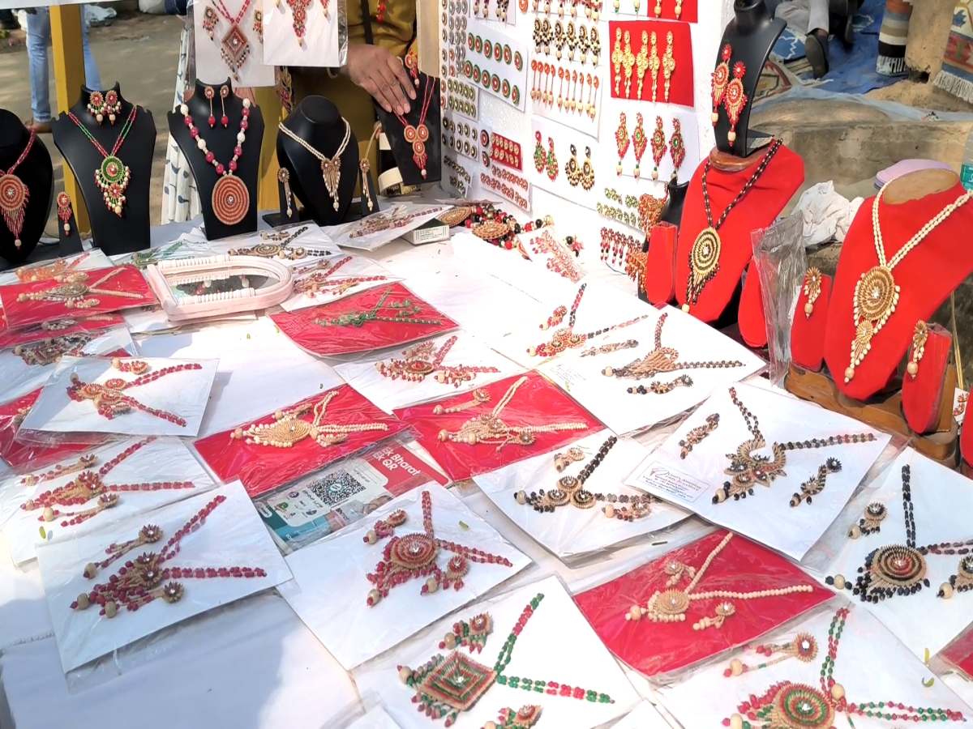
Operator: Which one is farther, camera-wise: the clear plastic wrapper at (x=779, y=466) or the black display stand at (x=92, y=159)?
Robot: It's the black display stand.
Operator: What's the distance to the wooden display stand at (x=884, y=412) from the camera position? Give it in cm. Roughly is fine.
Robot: That's 164 centimeters.
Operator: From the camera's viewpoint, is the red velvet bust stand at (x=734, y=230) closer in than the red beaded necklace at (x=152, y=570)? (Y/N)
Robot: N
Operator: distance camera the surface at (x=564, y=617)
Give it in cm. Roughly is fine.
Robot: 140 centimeters, roughly.
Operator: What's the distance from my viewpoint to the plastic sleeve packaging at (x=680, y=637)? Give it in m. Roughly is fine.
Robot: Maybe 1.39 meters.
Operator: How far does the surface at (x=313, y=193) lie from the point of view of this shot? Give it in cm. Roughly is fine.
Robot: Around 236 centimeters.
